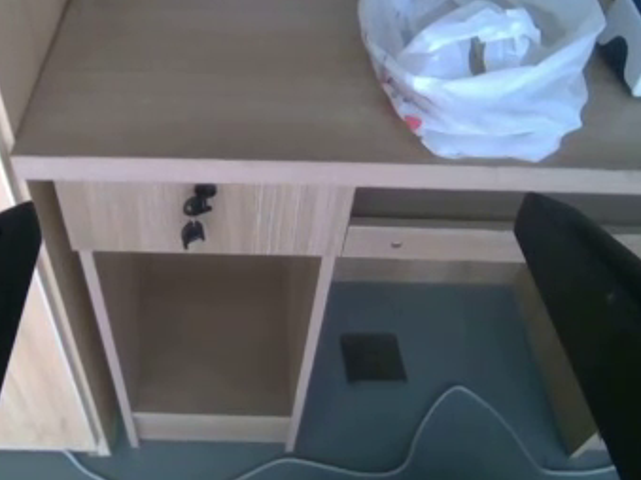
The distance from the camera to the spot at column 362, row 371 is 109.5 cm.
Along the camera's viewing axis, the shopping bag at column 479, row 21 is 49.5 cm out.
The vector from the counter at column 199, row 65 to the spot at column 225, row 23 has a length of 7.8 cm.
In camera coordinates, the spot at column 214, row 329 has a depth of 99.0 cm.
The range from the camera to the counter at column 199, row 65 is 59.2 cm.
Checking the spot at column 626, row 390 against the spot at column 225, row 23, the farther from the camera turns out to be the spot at column 225, row 23.
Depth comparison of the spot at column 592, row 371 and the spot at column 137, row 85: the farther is the spot at column 137, row 85.
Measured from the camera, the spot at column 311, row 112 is 56.8 cm away.
